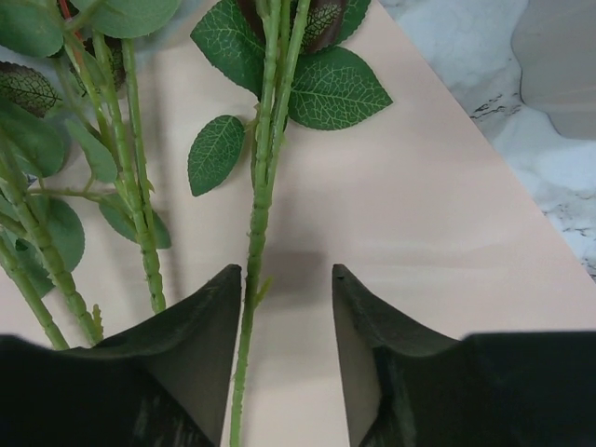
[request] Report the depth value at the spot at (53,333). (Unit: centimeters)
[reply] 15.2 cm
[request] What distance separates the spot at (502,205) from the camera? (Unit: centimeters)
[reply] 15.9 cm
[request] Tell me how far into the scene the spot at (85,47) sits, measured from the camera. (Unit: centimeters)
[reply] 11.6 cm
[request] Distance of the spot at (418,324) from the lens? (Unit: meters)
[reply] 0.085 m
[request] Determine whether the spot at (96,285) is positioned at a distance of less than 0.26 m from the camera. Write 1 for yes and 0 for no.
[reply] 1
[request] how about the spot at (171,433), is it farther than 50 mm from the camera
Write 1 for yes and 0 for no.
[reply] 1
